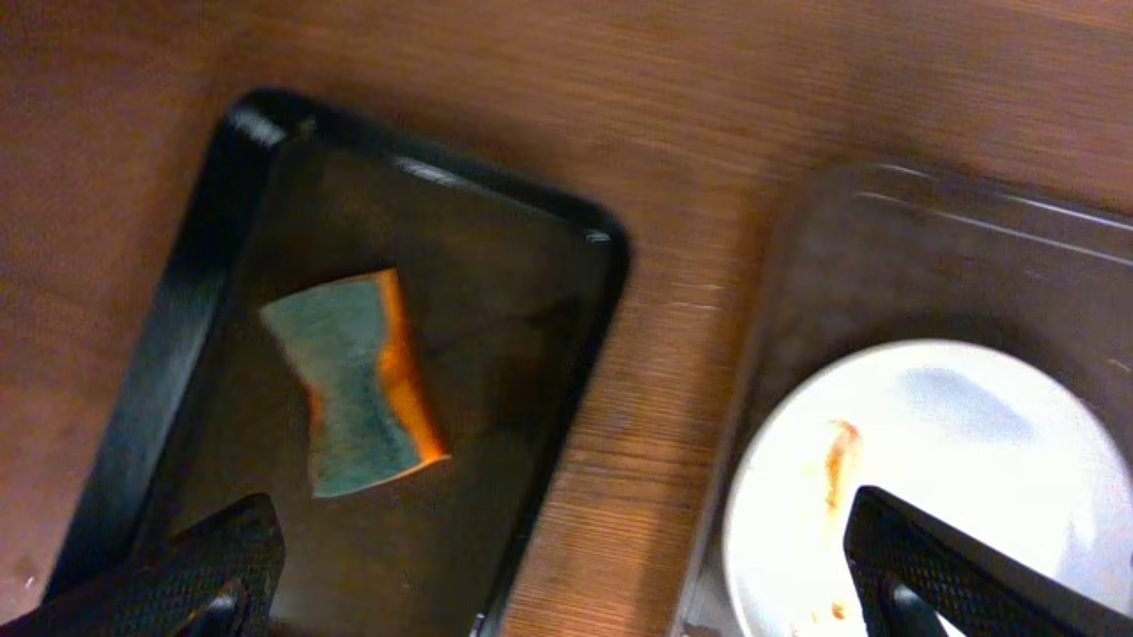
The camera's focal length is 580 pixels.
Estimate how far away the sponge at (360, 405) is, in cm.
25.7
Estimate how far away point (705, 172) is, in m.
0.286
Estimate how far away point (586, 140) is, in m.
0.287
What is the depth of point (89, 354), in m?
0.286
